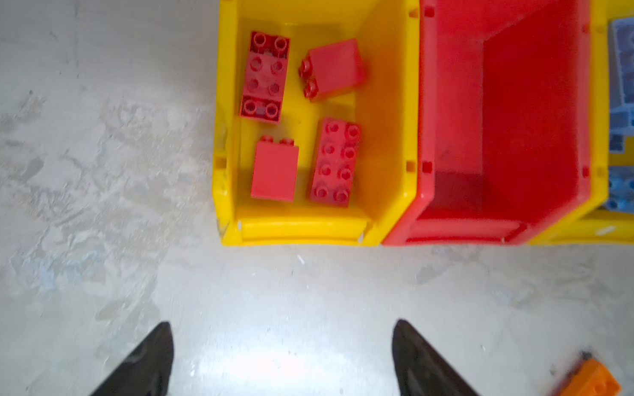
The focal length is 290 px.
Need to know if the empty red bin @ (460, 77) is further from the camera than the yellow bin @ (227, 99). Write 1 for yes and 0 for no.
1
